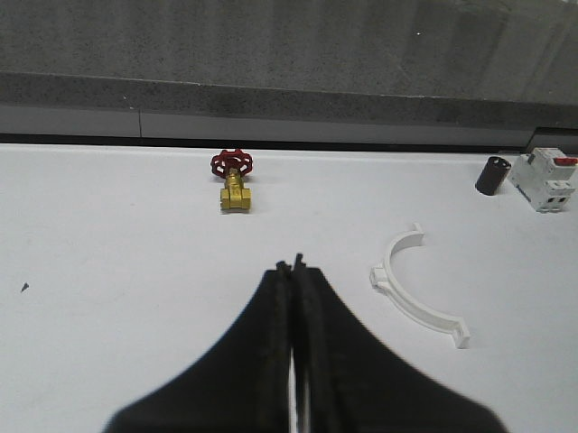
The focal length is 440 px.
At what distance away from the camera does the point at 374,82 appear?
2.079 ft

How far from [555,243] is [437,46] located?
1.351 feet

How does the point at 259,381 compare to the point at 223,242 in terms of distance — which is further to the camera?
the point at 223,242

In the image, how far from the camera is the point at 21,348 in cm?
36.1

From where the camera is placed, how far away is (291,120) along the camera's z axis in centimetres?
61.3

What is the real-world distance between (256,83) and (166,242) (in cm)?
23.7

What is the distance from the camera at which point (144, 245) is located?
46.2cm

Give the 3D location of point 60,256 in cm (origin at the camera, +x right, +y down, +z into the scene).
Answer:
(-22.5, 5.9, 43.7)

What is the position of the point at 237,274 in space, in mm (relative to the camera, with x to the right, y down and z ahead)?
(-53, 80, 450)

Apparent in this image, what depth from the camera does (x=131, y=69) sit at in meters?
0.55

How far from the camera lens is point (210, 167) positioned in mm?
580

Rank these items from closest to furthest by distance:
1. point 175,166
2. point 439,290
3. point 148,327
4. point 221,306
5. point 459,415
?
point 459,415, point 148,327, point 221,306, point 439,290, point 175,166

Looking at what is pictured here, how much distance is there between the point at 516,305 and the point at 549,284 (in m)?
0.06

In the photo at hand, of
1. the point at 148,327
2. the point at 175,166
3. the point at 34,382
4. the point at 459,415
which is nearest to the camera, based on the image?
the point at 459,415

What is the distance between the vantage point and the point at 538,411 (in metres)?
0.38

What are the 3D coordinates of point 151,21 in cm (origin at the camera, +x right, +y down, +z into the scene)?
(-21.0, -26.6, 67.6)

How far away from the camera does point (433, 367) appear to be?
1.306 ft

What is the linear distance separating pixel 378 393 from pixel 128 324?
37.1 cm

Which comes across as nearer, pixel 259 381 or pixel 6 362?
pixel 259 381

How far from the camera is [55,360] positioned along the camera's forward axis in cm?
35.8

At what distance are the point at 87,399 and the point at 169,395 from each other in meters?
0.33

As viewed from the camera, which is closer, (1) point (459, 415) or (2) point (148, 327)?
(1) point (459, 415)

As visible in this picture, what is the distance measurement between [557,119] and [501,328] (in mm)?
401
